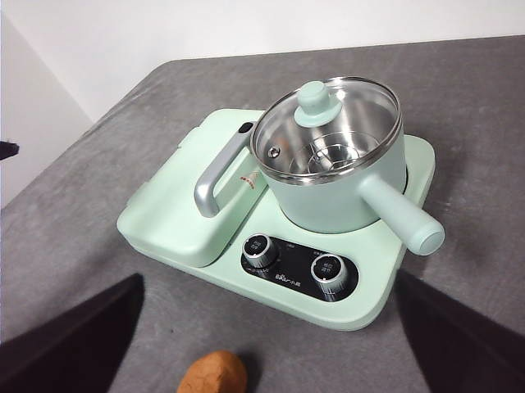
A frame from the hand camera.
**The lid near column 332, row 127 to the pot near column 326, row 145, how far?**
2 cm

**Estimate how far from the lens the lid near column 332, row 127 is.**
38 cm

